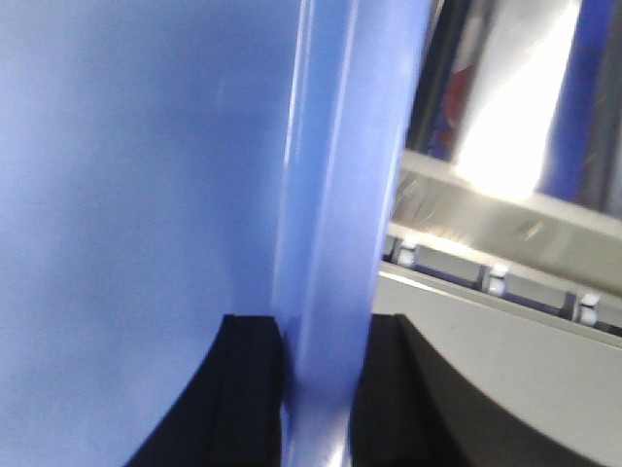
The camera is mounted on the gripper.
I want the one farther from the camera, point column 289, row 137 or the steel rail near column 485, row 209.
the steel rail near column 485, row 209
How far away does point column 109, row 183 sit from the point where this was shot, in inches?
6.1 in
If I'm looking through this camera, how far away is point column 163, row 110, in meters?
0.157 m
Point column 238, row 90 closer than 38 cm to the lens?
yep
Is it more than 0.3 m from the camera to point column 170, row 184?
nope
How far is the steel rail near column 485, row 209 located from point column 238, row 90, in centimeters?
11.8 cm
